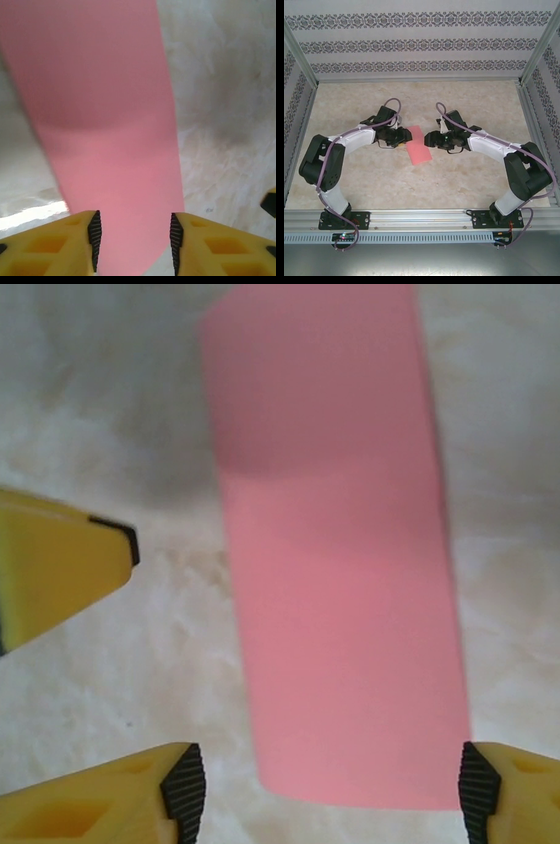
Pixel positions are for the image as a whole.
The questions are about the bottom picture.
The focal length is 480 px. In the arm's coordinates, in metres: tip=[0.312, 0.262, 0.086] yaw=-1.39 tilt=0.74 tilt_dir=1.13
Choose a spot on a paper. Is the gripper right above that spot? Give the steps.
Paper: pixel (336, 590)
Going straight down, the gripper lands at: (469, 685)
Error right in the image ≈ -0.051 m
Error up in the image ≈ 0.029 m
Image right, in the arm's axes = (cos(yaw), sin(yaw)) = (cos(-1.39), sin(-1.39)) = (0.180, -0.984)
Image up, in the arm's axes = (-sin(yaw), cos(yaw)) = (0.984, 0.180)
Move = error right × image right + error up × image up = -0.051 × (0.180, -0.984) + 0.029 × (0.984, 0.180) = (0.019, 0.055) m
New position = tip + move = (0.312, 0.262) + (0.019, 0.055) = (0.331, 0.317) m
Distance to move = √(0.019² + 0.055²) = 0.058 m
Lined up (within 0.02 m)? 0.058 ≥ 0.02, so no
